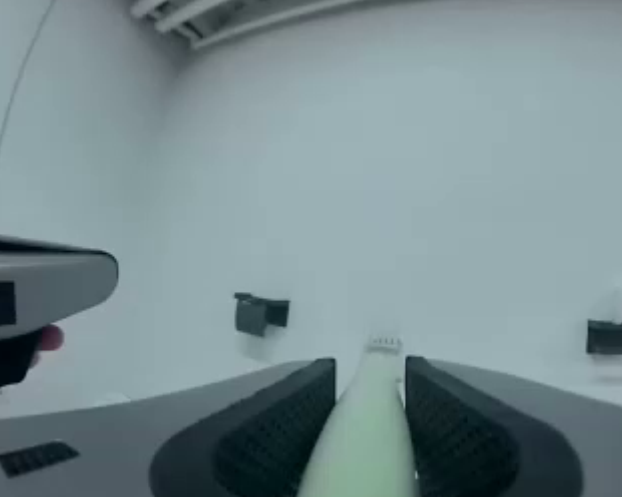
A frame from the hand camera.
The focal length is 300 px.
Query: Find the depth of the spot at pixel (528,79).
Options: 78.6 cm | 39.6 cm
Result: 78.6 cm
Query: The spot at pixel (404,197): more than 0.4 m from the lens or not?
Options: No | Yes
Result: Yes
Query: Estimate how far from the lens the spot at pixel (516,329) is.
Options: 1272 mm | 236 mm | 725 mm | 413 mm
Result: 725 mm
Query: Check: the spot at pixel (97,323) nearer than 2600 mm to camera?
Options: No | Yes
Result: Yes
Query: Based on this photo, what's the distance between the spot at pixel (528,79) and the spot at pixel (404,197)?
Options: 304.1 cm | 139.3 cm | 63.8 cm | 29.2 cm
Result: 63.8 cm
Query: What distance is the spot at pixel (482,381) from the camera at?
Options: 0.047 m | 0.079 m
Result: 0.079 m
